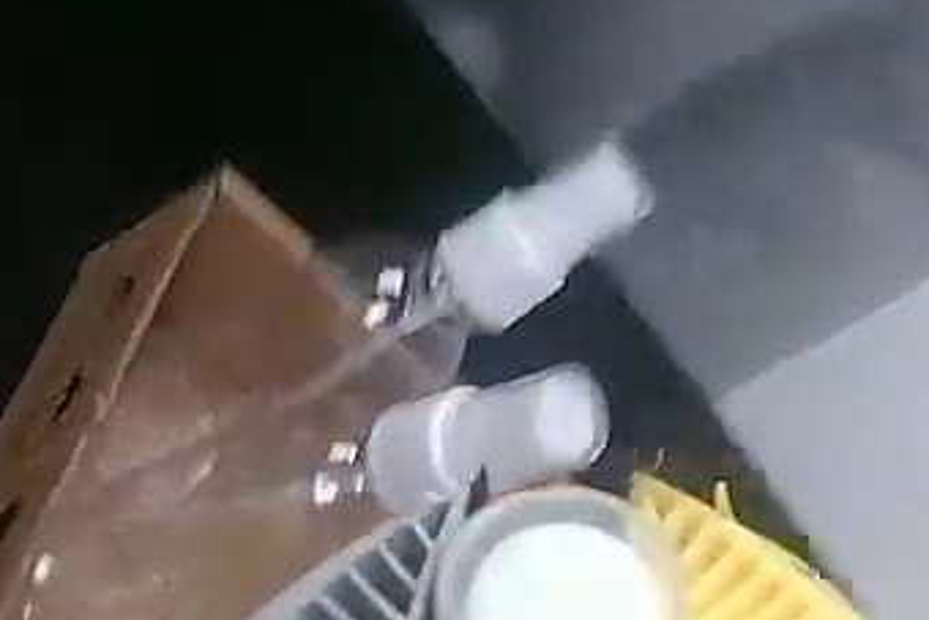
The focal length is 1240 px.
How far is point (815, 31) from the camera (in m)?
0.44
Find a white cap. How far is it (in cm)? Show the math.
Position in the image: (509, 252)
Edges: (452, 297), (633, 164)
Size in pixels = √((633 − 452)² + (297 − 164)²) = 225 px
Actual size ≈ 4.6 cm
Distance = focal length × actual size / size in pixels = 1240 × 4.6 / 225 = 25.4 cm
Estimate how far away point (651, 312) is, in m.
0.57
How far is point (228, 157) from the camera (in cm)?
38.3
